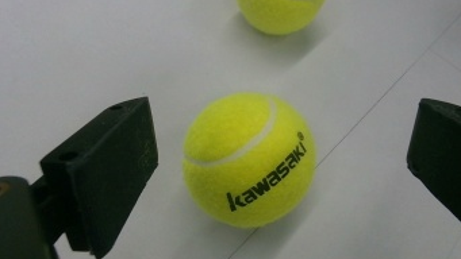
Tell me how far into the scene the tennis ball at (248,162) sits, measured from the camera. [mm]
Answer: approx. 120 mm
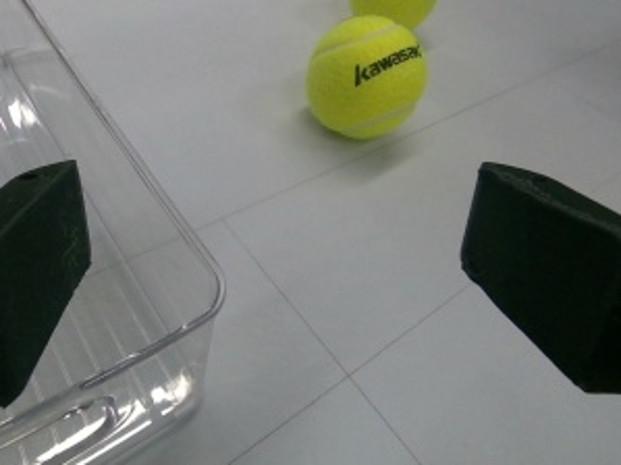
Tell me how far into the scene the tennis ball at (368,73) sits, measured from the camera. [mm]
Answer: approx. 227 mm
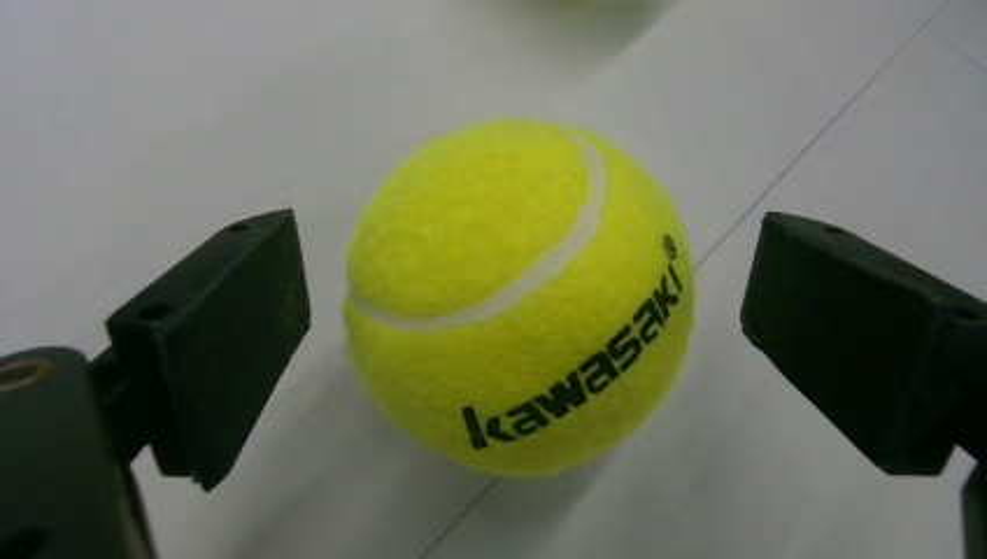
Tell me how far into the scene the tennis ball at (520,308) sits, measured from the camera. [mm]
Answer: approx. 71 mm
